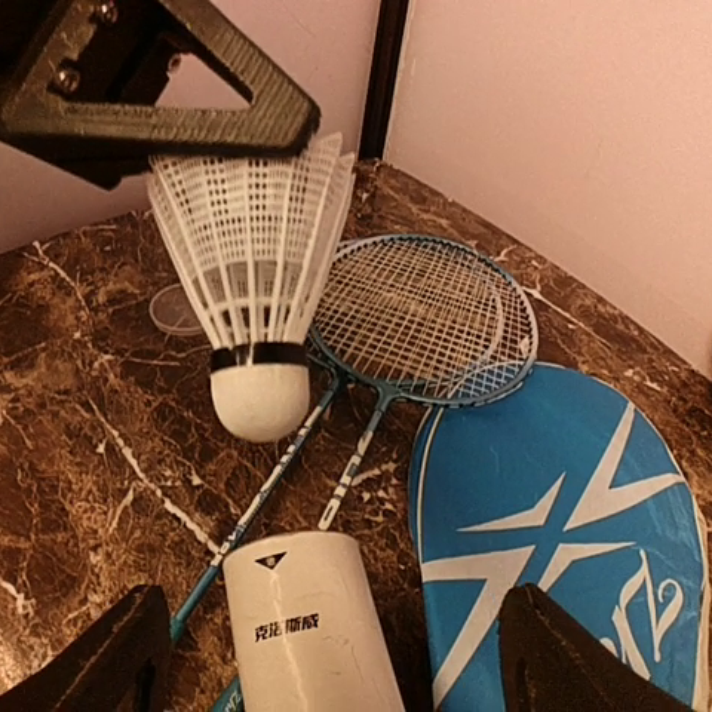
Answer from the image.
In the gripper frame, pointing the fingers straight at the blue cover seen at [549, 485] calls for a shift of 14.7 cm right and 13.0 cm down.
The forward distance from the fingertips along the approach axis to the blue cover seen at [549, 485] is 18.9 cm.
